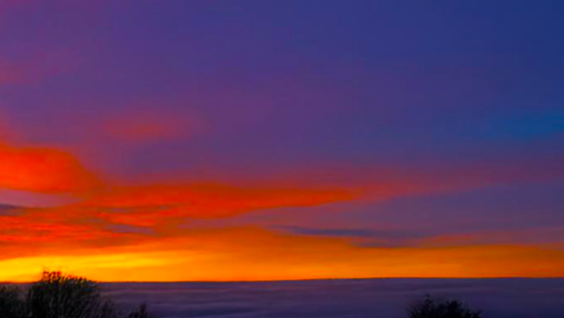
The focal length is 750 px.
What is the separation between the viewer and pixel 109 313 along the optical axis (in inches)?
2473

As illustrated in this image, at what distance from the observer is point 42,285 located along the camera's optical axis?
6013 cm

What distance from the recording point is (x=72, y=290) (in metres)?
60.9

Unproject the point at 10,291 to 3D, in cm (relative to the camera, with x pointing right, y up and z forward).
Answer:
(-2193, -1070, 6042)

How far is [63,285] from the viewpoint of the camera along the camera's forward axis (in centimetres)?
6086

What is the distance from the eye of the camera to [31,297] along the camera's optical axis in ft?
196

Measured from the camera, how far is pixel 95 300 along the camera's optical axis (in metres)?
62.4

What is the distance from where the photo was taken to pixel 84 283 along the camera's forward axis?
204 feet

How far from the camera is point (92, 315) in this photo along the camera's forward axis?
2414 inches

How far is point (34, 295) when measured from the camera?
59526 mm
